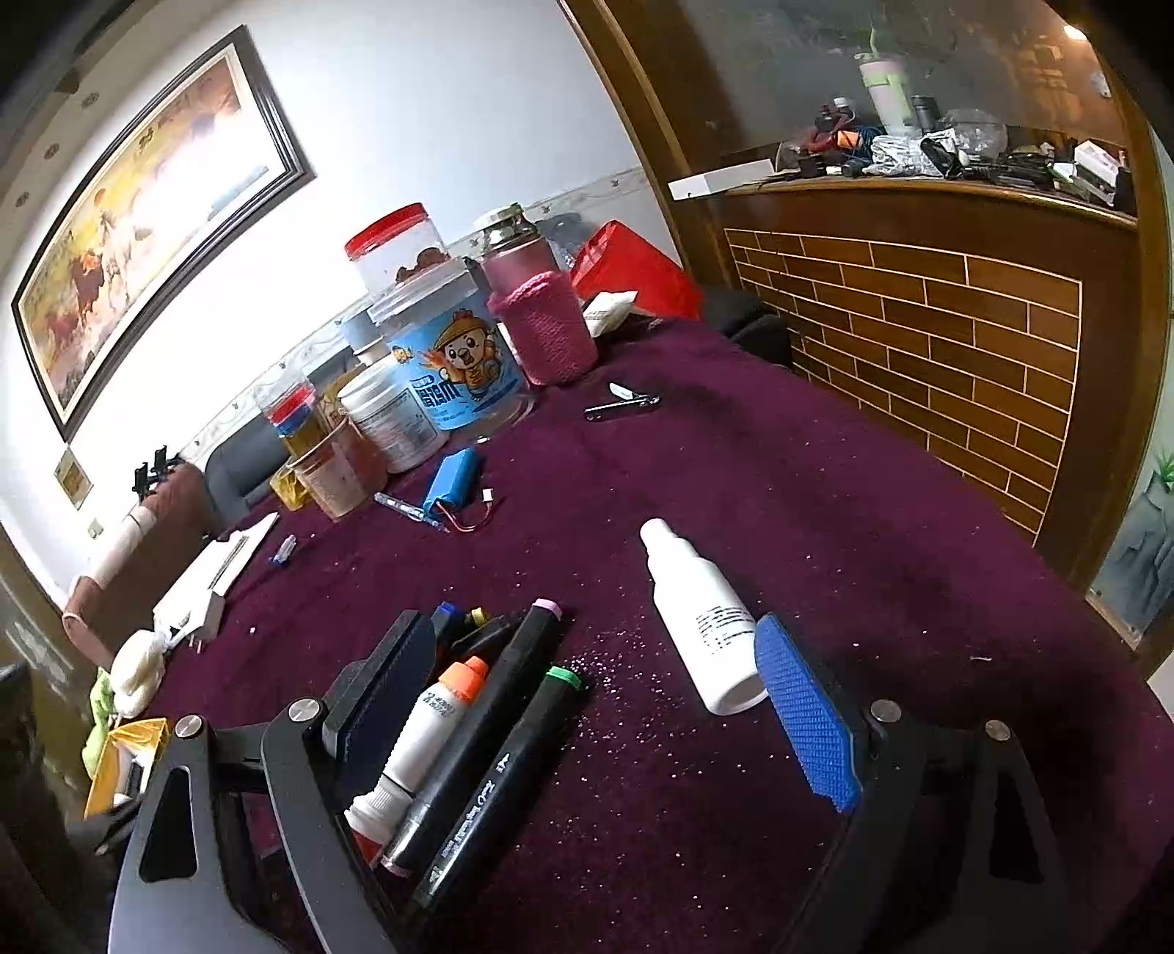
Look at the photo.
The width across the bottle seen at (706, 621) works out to 2.8 centimetres.
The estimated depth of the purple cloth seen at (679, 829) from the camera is 11.6 centimetres.
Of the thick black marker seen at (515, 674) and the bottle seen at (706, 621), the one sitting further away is the thick black marker.
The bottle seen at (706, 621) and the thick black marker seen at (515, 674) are 8.5 centimetres apart.
